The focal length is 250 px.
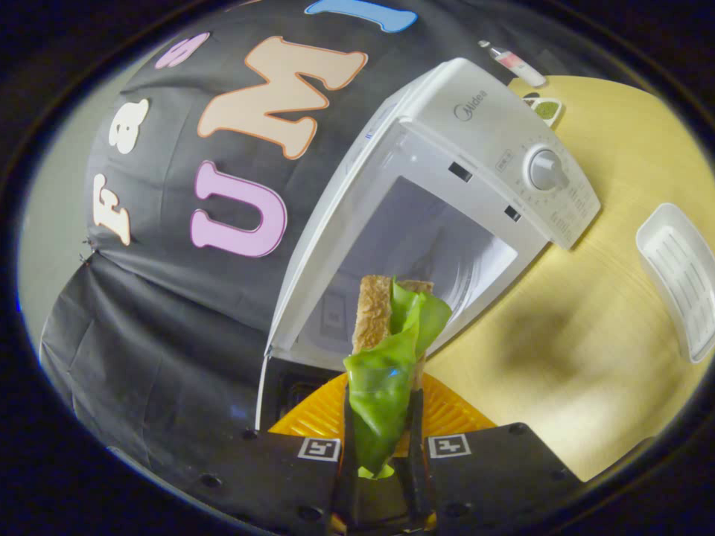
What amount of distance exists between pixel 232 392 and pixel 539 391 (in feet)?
3.60

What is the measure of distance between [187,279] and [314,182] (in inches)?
23.08

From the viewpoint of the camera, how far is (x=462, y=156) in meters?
0.15

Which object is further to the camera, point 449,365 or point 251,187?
point 251,187

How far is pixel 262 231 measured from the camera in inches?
25.10

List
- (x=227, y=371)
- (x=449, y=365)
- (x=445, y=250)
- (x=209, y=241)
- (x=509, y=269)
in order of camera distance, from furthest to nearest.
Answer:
(x=227, y=371) → (x=209, y=241) → (x=445, y=250) → (x=449, y=365) → (x=509, y=269)

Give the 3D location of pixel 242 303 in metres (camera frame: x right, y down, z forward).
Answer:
(-0.414, 0.139, 0.781)

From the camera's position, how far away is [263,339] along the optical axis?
0.85m

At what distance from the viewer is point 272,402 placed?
0.768 feet

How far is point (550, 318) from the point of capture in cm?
20.4

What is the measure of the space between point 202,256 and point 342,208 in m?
0.68

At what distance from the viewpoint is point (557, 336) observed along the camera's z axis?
186 millimetres

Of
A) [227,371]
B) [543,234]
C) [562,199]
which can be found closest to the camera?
[562,199]

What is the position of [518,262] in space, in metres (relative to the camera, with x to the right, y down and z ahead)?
(0.190, -0.009, 0.239)

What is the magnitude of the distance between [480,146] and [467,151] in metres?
0.01

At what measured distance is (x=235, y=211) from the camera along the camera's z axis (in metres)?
0.59

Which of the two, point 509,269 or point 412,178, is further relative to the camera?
point 509,269

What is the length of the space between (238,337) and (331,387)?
2.882ft

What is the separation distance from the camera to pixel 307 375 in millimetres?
297

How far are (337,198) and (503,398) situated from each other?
316 millimetres

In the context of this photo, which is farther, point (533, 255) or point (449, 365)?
point (449, 365)

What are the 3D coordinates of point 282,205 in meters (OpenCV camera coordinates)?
(-0.199, -0.187, 0.591)

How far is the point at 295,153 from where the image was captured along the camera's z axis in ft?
1.64
